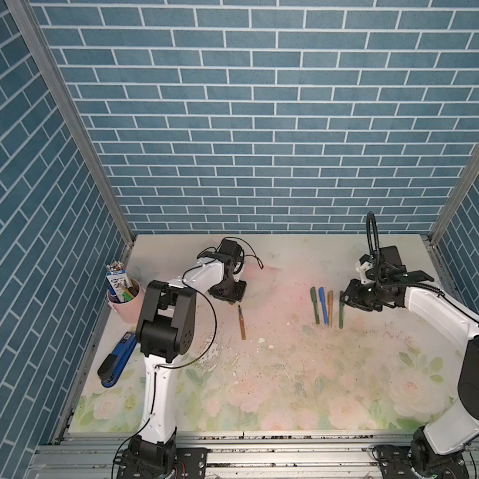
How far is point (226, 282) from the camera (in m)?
0.878
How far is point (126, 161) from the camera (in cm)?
102.7
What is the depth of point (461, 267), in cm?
111.6
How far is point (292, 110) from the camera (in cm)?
90.3
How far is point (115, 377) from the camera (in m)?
0.882
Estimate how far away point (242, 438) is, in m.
0.816
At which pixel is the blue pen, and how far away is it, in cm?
(321, 292), 106.8 cm
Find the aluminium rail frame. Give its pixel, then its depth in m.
(253, 476), 0.744 m
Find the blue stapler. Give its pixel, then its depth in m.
(109, 371), 0.856 m
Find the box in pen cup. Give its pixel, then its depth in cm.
(116, 273), 87.0 cm
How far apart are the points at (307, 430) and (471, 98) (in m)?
0.990
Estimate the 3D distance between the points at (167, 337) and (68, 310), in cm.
49.4
